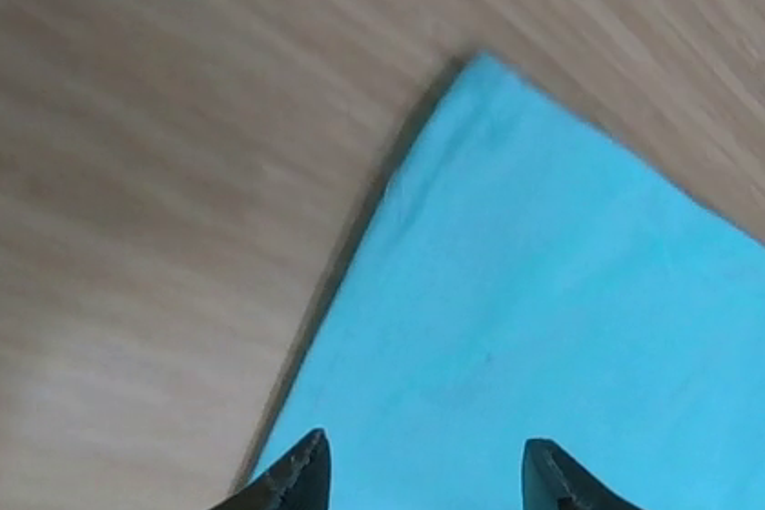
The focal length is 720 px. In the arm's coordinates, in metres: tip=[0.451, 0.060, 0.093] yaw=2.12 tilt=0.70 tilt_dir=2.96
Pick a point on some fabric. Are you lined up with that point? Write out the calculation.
Fabric: at (540, 290)
Spot straight below the gripper: (302, 336)
Error right in the image ≈ 0.086 m
Error up in the image ≈ 0.003 m
Image right, in the arm's axes = (cos(yaw), sin(yaw)) = (cos(2.12), sin(2.12)) = (-0.522, 0.853)
Image up, in the arm's axes = (-sin(yaw), cos(yaw)) = (-0.853, -0.522)
Move = error right × image right + error up × image up = 0.086 × (-0.522, 0.853) + 0.003 × (-0.853, -0.522) = (-0.047, 0.072) m
Goal = tip + move = (0.451, 0.060) + (-0.047, 0.072) = (0.404, 0.132) m
Length of the move = √((-0.047)² + 0.072²) = 0.086 m
Lined up (within 0.02 m)? 0.086 ≥ 0.02, so no
